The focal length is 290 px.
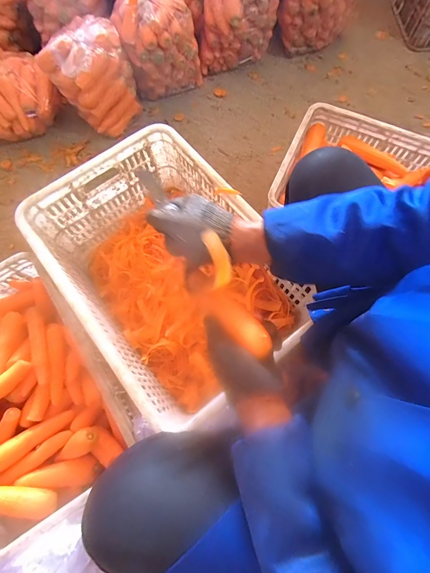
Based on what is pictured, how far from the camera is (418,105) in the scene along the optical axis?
108.5cm

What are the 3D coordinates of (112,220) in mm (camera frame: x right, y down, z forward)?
(-300, -193, 855)

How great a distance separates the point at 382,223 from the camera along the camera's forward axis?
31.9 cm

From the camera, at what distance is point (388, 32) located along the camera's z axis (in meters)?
1.179

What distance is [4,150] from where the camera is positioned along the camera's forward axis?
3.607 ft

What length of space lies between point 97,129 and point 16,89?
0.264 m

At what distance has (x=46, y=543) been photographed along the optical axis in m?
0.453

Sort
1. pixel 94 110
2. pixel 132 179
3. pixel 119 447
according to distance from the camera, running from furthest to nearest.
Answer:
pixel 94 110 > pixel 132 179 > pixel 119 447

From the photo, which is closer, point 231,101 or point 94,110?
point 94,110

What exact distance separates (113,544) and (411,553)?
0.316 meters

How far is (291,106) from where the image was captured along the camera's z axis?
1.109 metres

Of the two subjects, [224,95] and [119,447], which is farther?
[224,95]

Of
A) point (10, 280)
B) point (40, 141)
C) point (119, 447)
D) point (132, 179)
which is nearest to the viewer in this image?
point (119, 447)

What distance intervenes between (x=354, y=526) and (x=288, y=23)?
4.768 ft

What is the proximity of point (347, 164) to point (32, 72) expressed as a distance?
3.654ft

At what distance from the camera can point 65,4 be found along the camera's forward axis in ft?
3.306

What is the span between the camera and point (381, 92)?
1111mm

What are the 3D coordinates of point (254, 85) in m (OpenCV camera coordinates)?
(0.155, -0.789, 1.146)

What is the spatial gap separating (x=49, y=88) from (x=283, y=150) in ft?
2.785

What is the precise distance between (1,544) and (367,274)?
2.629ft

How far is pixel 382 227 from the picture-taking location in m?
0.319

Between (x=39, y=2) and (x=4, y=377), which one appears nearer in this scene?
(x=4, y=377)

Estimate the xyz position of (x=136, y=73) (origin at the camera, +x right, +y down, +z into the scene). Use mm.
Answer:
(-269, -734, 1003)
